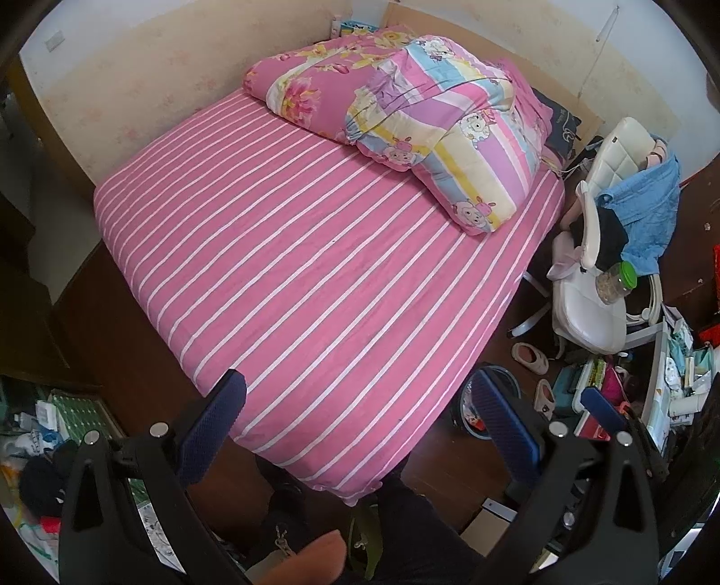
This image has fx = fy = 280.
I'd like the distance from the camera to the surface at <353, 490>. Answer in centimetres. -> 55.5
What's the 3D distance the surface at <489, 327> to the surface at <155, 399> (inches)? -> 53.5
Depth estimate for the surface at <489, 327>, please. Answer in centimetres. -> 77.6
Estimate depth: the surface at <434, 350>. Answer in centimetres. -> 66.8
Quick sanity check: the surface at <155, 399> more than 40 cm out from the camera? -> Yes.
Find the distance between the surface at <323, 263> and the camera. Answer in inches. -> 27.7
